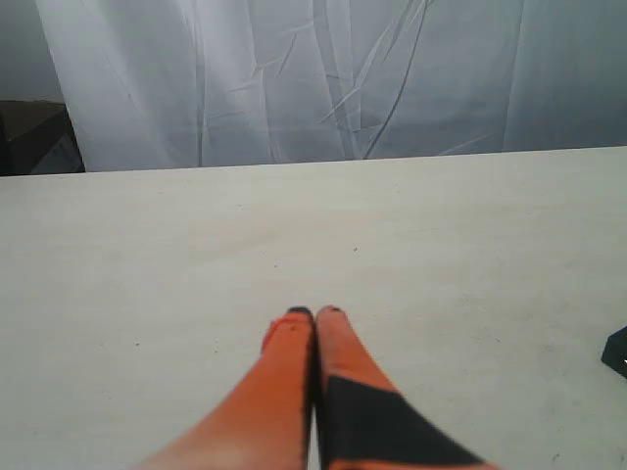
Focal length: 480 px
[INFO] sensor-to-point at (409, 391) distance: 13.6 inches
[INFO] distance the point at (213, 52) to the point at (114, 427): 23.0 inches
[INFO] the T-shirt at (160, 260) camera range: T-shirt not visible
